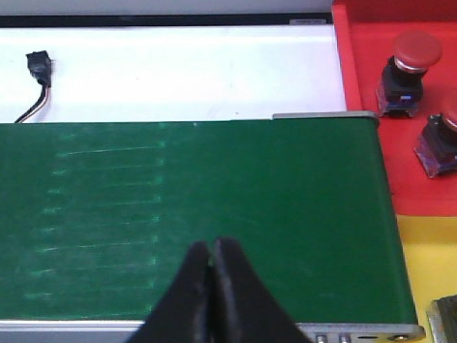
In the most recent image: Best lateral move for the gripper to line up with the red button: right.
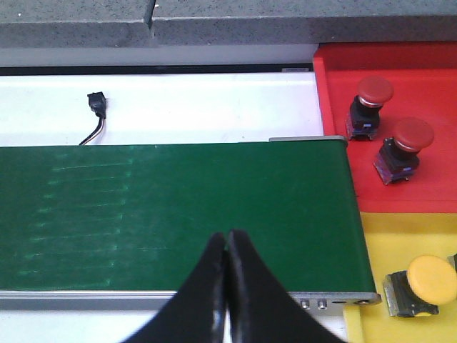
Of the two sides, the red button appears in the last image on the right.
